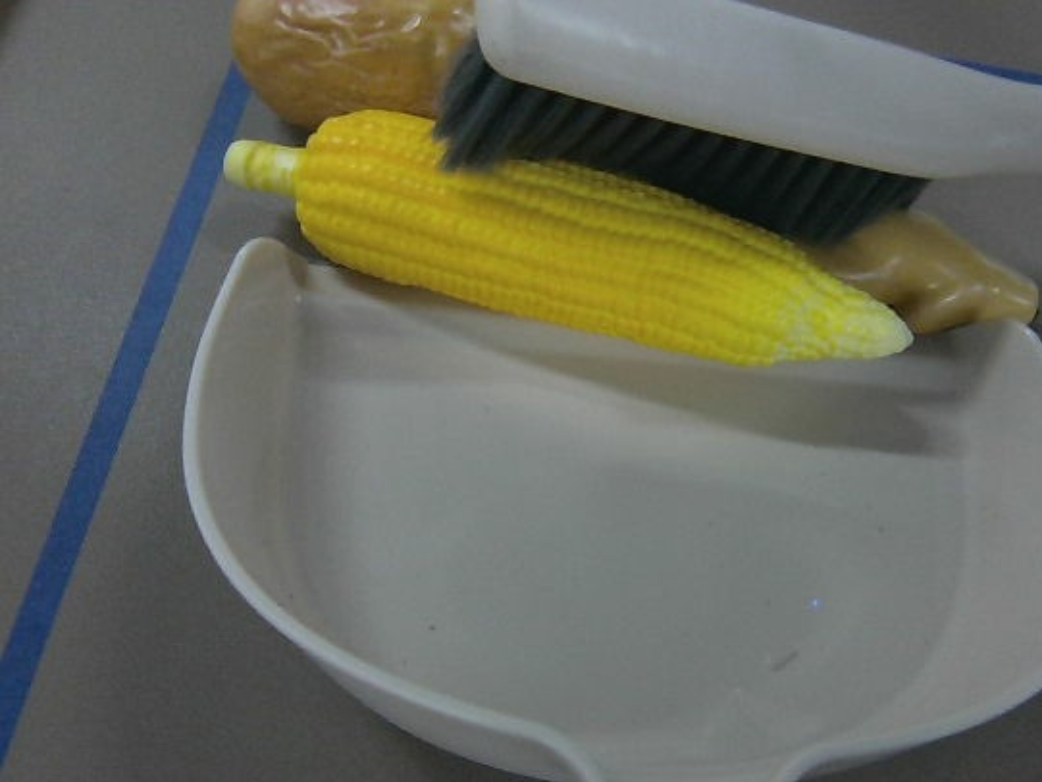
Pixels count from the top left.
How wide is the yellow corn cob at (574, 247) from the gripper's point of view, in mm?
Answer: Around 44 mm
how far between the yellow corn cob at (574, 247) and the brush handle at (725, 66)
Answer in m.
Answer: Around 0.06 m
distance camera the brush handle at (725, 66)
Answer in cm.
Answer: Around 21 cm
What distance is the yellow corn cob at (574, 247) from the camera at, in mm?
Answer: Around 248 mm
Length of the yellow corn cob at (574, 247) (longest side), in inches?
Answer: Around 8 in
